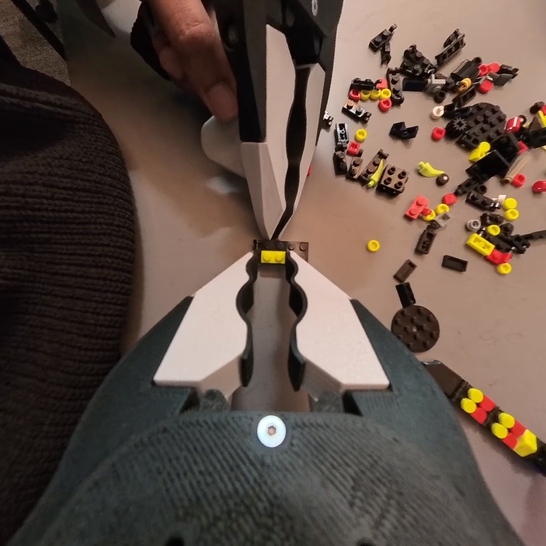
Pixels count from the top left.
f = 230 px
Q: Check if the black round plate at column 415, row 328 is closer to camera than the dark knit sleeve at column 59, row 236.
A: No.
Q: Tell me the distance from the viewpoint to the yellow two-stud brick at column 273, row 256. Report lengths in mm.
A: From where the picture was taken, the yellow two-stud brick at column 273, row 256 is about 154mm away.
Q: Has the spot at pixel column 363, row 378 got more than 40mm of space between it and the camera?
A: Yes.
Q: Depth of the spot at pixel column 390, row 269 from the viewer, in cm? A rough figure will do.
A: Seen from the camera, the spot at pixel column 390, row 269 lies at a depth of 17cm.
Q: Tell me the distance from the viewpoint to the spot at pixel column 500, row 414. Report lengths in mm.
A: The estimated depth of the spot at pixel column 500, row 414 from the camera is 148mm.
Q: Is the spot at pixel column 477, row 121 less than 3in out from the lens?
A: No.
